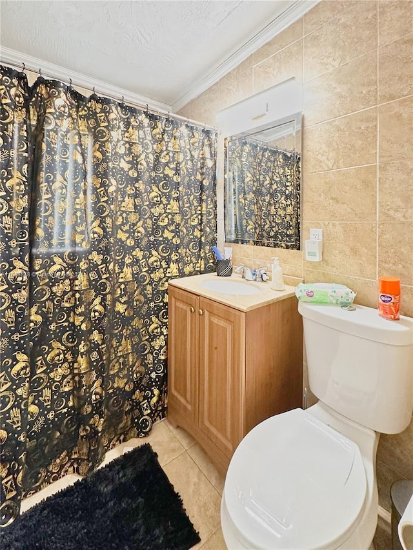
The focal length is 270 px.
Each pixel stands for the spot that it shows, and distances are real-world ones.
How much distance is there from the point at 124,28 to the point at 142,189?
32.5 inches

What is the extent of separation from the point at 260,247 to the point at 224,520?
1.34 m

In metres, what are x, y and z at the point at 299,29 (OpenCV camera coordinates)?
(0.48, -1.26, 1.37)

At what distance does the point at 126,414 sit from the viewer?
5.39 ft

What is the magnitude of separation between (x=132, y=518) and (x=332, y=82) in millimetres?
2219

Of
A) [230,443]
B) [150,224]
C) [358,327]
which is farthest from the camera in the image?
[150,224]

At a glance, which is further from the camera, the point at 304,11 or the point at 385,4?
the point at 304,11

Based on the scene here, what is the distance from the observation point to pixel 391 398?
1001 mm

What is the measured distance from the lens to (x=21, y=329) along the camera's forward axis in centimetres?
125

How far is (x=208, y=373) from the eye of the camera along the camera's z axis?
56.2 inches

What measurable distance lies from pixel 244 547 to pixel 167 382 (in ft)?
3.64

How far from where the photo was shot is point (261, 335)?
1.27m

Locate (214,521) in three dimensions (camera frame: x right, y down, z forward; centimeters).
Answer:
(4, 111, 120)

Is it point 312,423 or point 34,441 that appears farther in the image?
point 34,441

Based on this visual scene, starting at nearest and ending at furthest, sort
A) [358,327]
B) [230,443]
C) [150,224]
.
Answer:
[358,327], [230,443], [150,224]

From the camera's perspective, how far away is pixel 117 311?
156 cm

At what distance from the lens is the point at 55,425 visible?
142 cm

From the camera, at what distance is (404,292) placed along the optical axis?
110 centimetres

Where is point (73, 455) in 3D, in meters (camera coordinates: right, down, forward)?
(-0.72, 0.98, 1.46)

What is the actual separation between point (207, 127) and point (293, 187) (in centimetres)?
78

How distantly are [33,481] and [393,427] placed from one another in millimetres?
1688

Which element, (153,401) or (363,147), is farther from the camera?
(153,401)

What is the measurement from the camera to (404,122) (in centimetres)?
106
